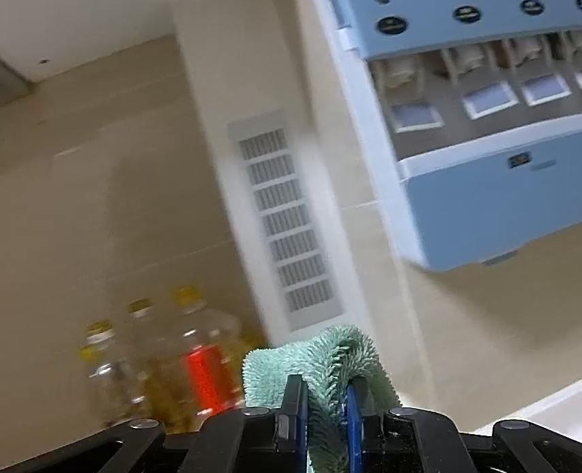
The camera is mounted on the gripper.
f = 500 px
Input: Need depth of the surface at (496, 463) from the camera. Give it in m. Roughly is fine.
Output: The camera is 0.08 metres from the surface at (496, 463).
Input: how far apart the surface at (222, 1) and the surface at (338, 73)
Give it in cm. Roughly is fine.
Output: I'd say 32 centimetres.
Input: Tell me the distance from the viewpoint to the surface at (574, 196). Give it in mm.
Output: It's 438 millimetres away.
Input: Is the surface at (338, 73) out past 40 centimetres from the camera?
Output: yes
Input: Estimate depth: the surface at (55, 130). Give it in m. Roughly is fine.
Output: Maybe 0.81 metres.
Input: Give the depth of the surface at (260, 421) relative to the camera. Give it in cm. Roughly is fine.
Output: Roughly 9 centimetres from the viewpoint.
